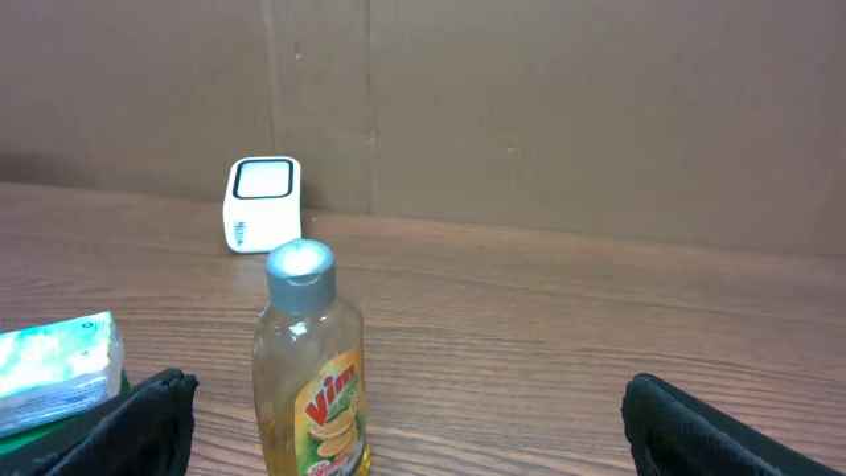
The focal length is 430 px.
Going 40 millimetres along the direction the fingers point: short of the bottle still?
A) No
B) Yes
B)
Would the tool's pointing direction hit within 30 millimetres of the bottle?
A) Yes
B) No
B)
